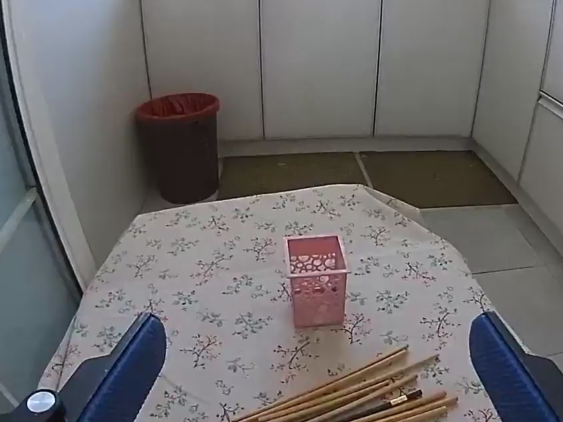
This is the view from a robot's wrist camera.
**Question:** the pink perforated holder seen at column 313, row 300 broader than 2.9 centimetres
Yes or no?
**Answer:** yes

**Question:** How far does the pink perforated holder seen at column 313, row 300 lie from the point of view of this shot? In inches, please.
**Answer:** 20.0 inches

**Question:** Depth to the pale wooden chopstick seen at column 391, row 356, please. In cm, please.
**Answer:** 48.6 centimetres

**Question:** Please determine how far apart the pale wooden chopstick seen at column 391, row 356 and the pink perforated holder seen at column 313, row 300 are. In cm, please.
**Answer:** 12.3 centimetres

